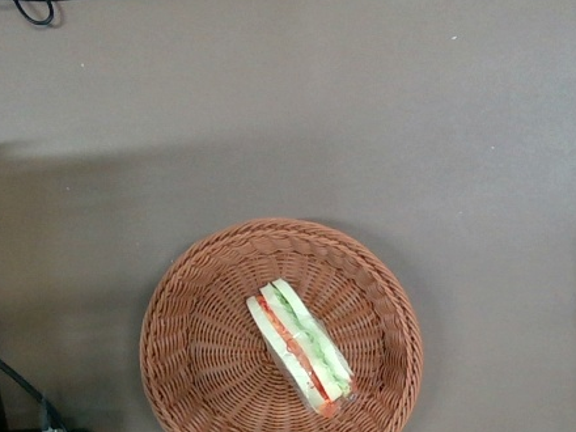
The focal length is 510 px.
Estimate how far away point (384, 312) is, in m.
0.544
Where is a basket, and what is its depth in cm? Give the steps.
Location: (203, 401)
Opposite edges: (140, 355), (422, 355)
Size in pixels = 422 − 140 = 282 px
Physical size ≈ 29.2 cm
Depth = focal length × physical size ÷ size in pixels = 510 × 29.2 ÷ 282 = 52.8 cm
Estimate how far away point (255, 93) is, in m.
0.536
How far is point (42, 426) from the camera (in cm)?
59.3
